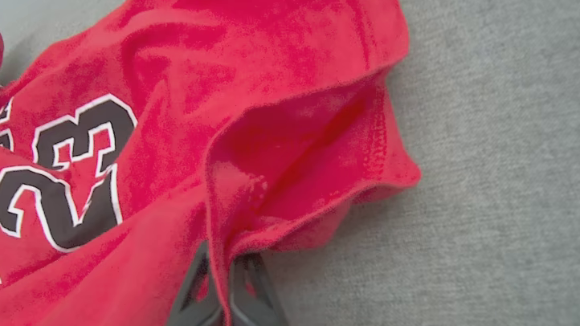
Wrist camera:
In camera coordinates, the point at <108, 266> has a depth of 15 centimeters.
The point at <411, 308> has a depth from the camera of 12 centimeters.
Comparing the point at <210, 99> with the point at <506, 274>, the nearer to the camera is the point at <506, 274>.
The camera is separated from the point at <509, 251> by 12 centimeters.
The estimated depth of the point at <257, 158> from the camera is 14 centimeters.
